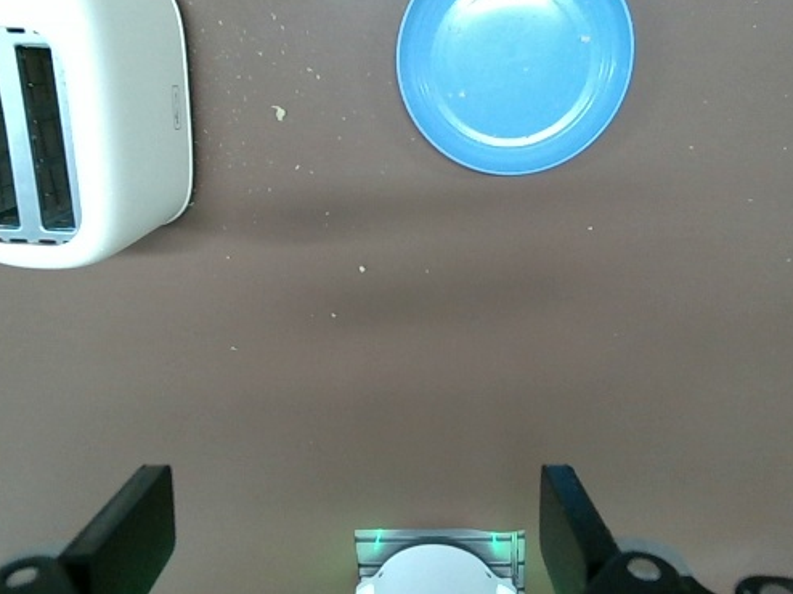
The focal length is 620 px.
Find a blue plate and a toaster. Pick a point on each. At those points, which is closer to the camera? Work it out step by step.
Blue plate: pixel (516, 47), depth ≈ 53.5 cm
Toaster: pixel (52, 52), depth ≈ 40.9 cm
Depths: 40.9 < 53.5
Answer: toaster
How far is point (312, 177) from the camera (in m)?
0.588
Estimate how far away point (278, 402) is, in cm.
66.7
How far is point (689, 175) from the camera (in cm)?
56.9
